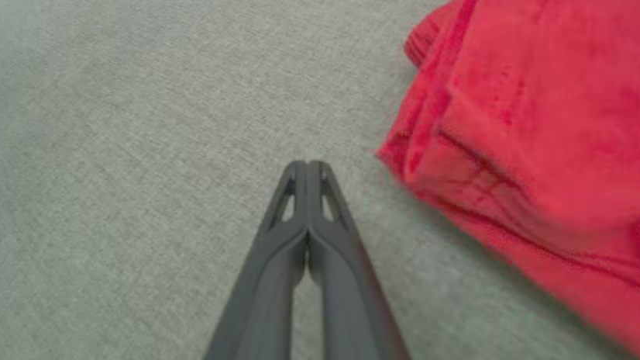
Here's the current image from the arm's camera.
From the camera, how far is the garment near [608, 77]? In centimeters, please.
8.9
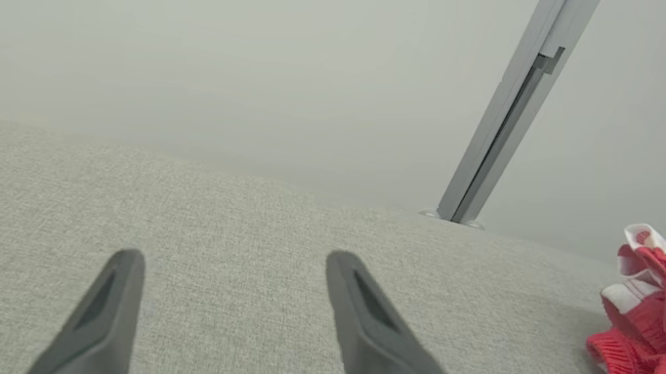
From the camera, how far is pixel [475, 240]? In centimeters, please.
42.2
